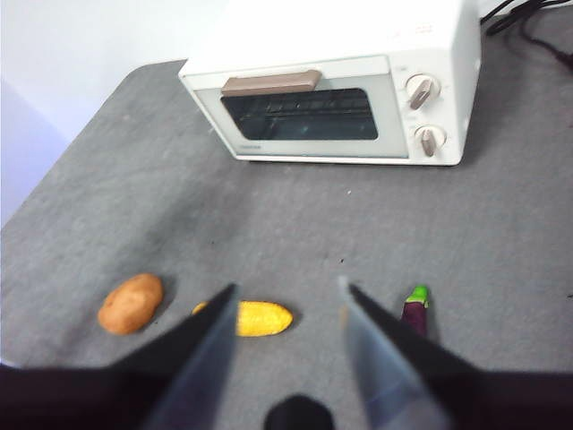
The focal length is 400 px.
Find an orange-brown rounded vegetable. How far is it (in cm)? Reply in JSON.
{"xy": [130, 305], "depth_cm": 54.3}
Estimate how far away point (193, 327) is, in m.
0.096
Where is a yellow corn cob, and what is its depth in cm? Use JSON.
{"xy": [260, 318], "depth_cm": 47.6}
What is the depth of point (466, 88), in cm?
49.5
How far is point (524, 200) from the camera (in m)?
0.484
